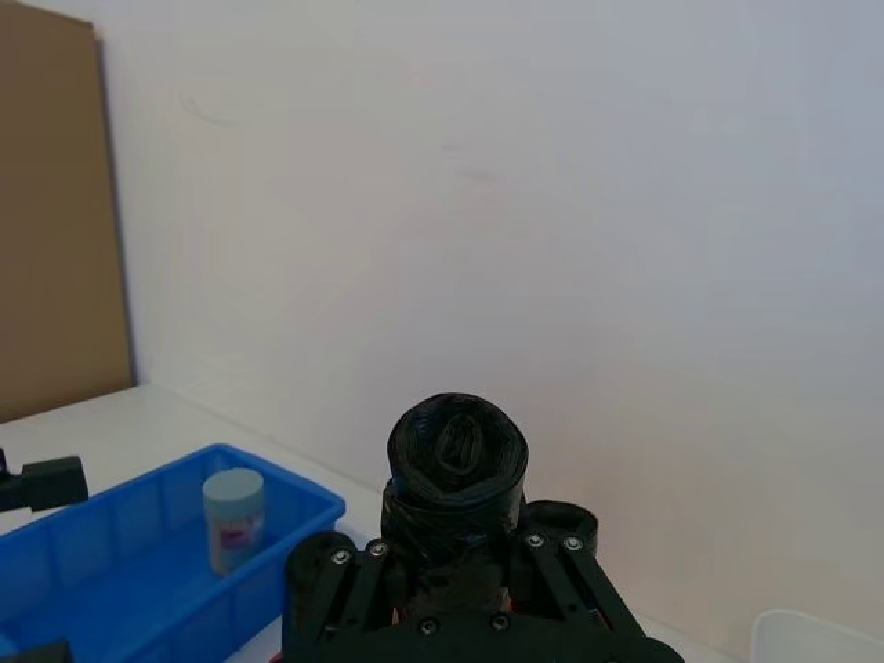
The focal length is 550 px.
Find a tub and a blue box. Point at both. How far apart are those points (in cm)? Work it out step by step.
Tub: pixel (232, 518), depth ≈ 44.8 cm
Blue box: pixel (97, 560), depth ≈ 45.7 cm
Difference in the image plane ≈ 12.5 cm
Depth difference = 45.7 - 44.8 = 0.9 cm
Total distance = √(difference in the image plane² + depth difference²) = √(12.5² + 0.9²) = 12.5 cm
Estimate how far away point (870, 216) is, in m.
0.324
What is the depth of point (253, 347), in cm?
68.0
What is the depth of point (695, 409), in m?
0.404
